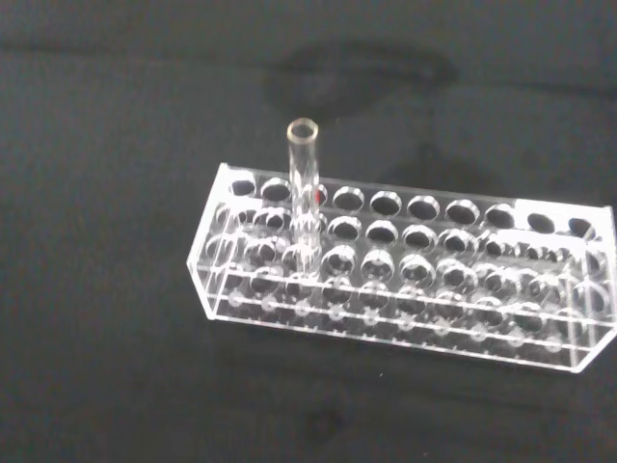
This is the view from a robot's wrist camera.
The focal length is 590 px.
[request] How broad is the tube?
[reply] 0.6 inches
